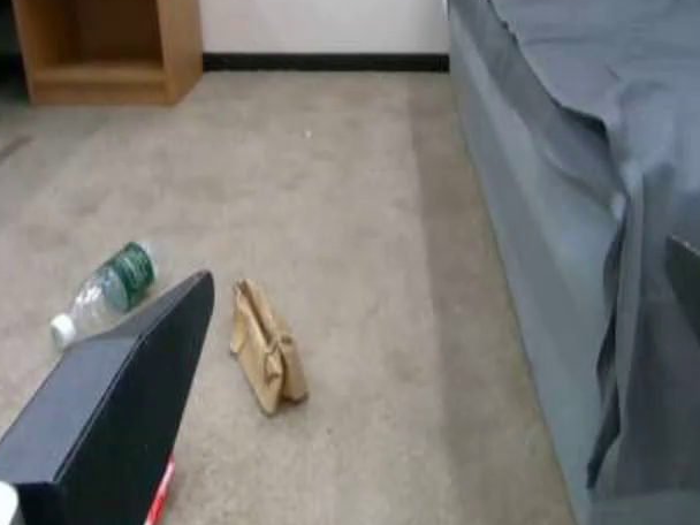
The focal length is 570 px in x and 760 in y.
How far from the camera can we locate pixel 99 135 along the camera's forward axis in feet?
4.79

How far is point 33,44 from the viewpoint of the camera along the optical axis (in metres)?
1.60

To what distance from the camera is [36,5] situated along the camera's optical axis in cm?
160.7

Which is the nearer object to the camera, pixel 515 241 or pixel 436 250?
pixel 515 241

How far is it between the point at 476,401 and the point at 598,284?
31.3 cm

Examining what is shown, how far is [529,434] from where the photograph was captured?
0.66m

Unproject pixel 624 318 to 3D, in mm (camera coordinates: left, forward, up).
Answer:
(-194, 388, -30)

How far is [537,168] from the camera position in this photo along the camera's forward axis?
59.5cm

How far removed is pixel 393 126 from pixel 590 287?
3.531 feet

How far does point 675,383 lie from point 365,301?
1.737 ft

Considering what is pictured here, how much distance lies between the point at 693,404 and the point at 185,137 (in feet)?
4.16

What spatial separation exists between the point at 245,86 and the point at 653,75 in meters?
1.39

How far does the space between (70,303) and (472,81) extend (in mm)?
713

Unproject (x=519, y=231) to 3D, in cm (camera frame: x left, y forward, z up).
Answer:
(-20.6, 67.0, 2.8)

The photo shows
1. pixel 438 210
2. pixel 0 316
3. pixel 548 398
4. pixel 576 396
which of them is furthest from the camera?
pixel 438 210

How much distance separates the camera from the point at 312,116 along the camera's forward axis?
154.7 cm

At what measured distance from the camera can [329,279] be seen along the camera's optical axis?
3.050 ft

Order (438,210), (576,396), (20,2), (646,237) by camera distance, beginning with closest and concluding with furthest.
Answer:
(646,237), (576,396), (438,210), (20,2)

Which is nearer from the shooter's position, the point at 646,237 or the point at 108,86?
the point at 646,237

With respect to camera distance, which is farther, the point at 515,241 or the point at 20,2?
the point at 20,2

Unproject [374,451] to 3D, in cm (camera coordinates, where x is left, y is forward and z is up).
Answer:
(-3.0, 65.6, -16.0)

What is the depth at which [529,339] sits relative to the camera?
2.176ft

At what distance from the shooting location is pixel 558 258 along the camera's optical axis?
52.0 centimetres
